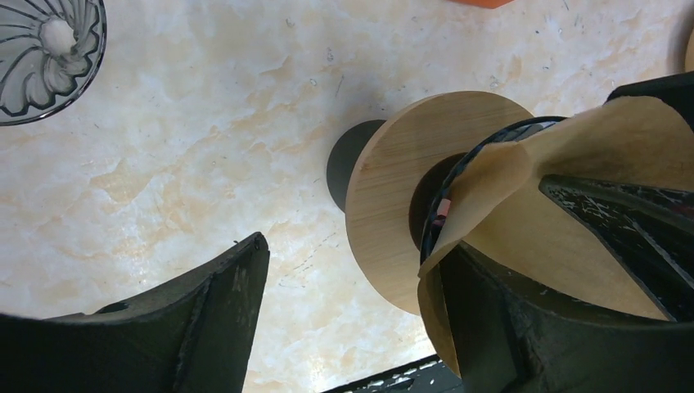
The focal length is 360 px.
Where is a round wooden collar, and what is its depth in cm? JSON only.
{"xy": [439, 127], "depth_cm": 16.7}
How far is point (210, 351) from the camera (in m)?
0.090
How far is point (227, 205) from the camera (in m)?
0.291
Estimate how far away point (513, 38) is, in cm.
32.1
